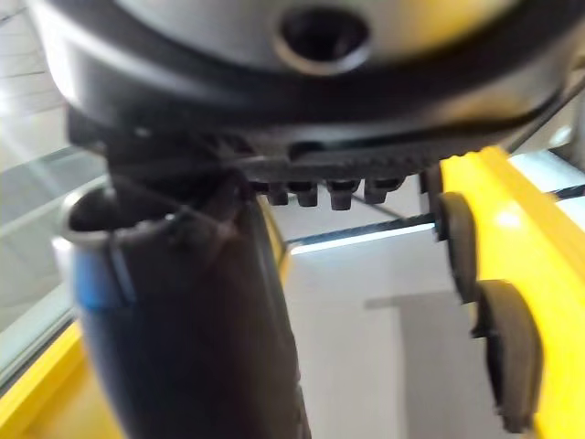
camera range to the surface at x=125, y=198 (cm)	5.4
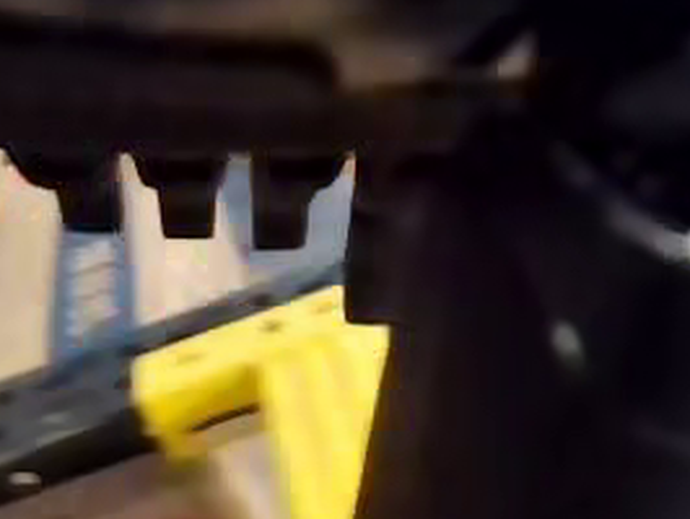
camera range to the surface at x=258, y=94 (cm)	5.6
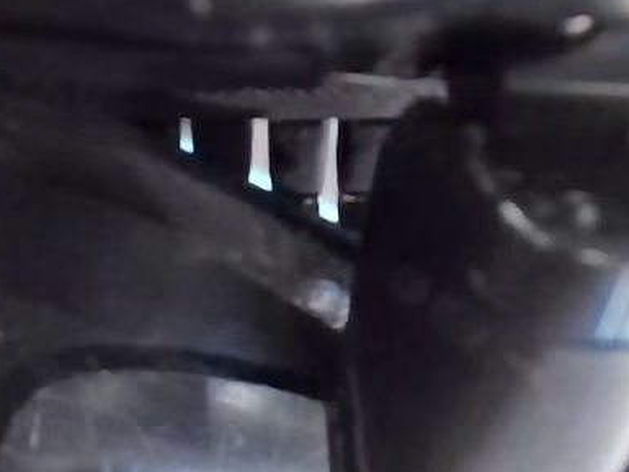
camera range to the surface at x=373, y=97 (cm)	7.2
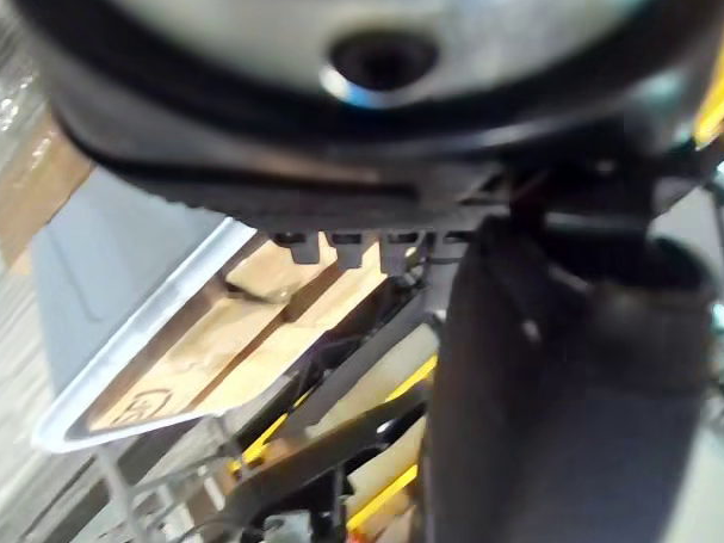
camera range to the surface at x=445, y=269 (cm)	10.3
